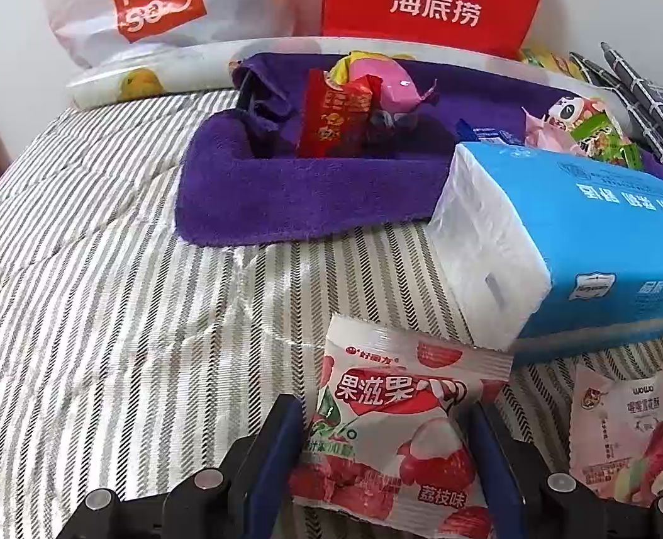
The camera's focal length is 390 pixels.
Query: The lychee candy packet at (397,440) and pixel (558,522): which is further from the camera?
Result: Looks like the lychee candy packet at (397,440).
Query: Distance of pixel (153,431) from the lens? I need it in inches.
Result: Approximately 4.6 inches.
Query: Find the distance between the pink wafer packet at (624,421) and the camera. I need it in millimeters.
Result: Maybe 104 millimeters.
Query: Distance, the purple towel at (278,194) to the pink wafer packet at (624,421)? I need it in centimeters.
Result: My estimate is 17.0 centimeters.
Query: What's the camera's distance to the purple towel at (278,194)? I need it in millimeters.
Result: About 170 millimeters.
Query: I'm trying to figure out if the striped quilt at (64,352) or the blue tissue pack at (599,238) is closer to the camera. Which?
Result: That would be the blue tissue pack.
